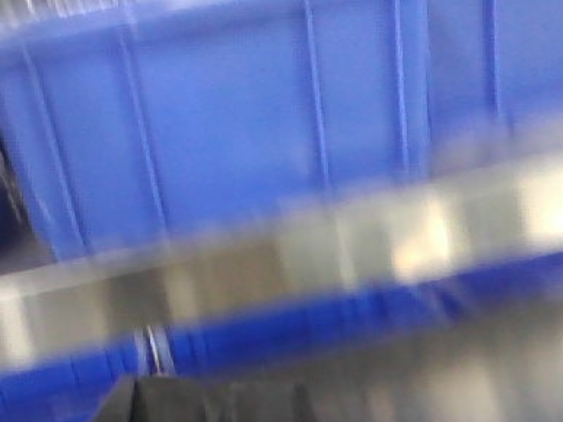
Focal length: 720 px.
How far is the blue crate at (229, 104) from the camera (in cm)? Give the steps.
Actual span ≈ 31.9 cm
Edge pixels: (8, 148), (424, 66)
Span in pixels = √((424 - 8)² + (148 - 66)²) = 424 px
Distance from the camera = focal length · actual span / span in pixels = 720 · 31.9 / 424 = 54.2 cm
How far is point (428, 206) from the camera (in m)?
0.509
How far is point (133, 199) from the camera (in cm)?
54.7
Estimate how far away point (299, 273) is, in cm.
51.3
